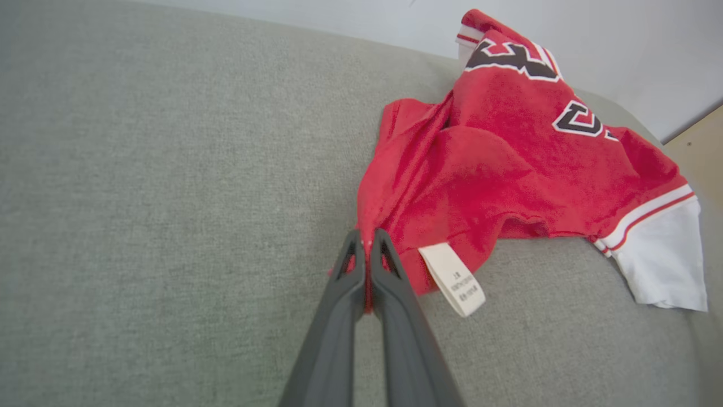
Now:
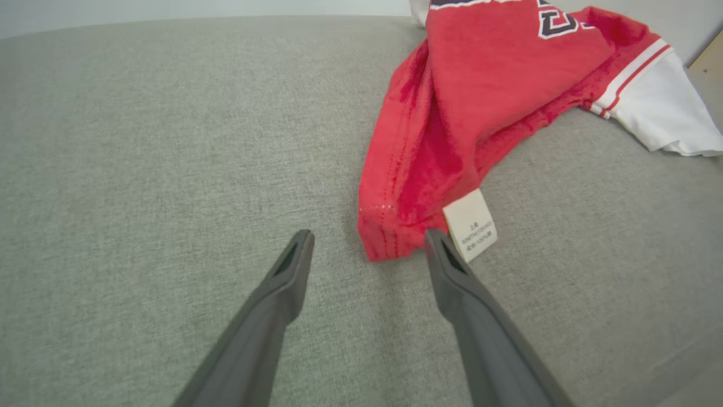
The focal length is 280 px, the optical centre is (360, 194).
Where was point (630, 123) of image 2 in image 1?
[627, 269]
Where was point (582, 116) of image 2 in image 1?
[586, 252]
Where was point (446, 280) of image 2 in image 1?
on the gripper
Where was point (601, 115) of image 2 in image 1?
[603, 252]
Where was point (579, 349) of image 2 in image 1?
out of view
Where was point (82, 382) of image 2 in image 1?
out of view
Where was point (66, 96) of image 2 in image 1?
out of view
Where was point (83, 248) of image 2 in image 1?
out of view
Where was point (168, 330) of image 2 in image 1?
out of view
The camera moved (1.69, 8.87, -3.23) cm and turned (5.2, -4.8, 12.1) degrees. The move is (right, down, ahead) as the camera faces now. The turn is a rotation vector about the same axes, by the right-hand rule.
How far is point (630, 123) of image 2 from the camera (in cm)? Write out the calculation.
Match in image 1: (627, 269)
Lens distortion: too large to triangulate
Depth ≈ 22.0 cm
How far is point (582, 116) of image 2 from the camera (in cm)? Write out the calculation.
Match in image 1: (586, 252)
Lens distortion: small
Corrected for the turn = (586, 252) rotated by (-5.2, 4.8, -12.1) degrees = (643, 228)
Disparity in y = 228 - 116 = 112 px
Pixels from centre = 228 - 194 = 34 px
Depth = (focal length * move down - pixels from centre * move ahead) / disparity = (280 * 8.87 - 34 * (-3.23)) / 112 = (2483.6 - (-109.82)) / 112 = 2593.42 / 112 = 23.2 cm
